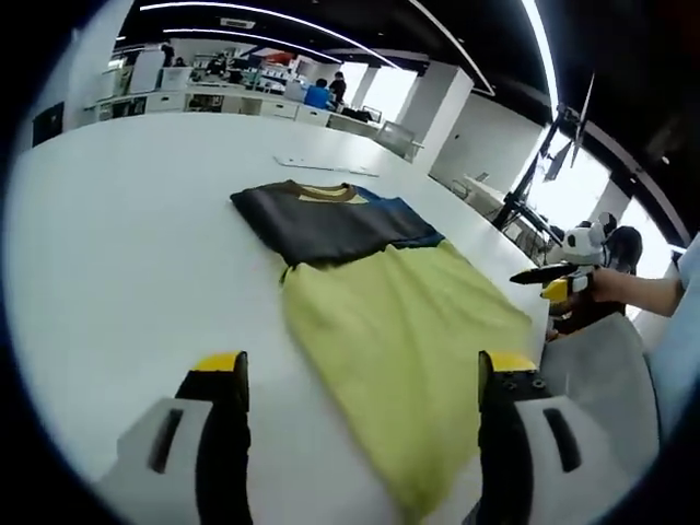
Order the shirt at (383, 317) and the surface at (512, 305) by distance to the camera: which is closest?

the shirt at (383, 317)

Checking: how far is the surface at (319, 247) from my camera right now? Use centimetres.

24.8 centimetres

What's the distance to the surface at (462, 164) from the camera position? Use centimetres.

443.8 centimetres

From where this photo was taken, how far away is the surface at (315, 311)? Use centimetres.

18.3 centimetres

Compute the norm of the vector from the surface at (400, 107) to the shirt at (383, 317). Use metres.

5.698 metres

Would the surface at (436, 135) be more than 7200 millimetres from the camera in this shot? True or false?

false

